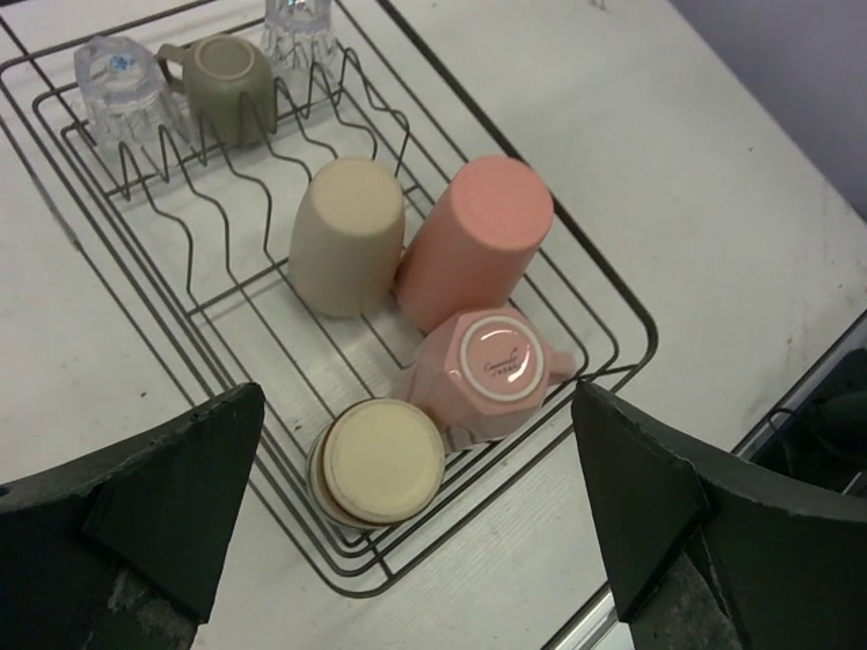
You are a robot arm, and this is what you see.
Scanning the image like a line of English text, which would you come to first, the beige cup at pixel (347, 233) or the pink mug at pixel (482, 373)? The beige cup.
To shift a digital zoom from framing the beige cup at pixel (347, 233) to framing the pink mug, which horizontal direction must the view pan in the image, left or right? Right.
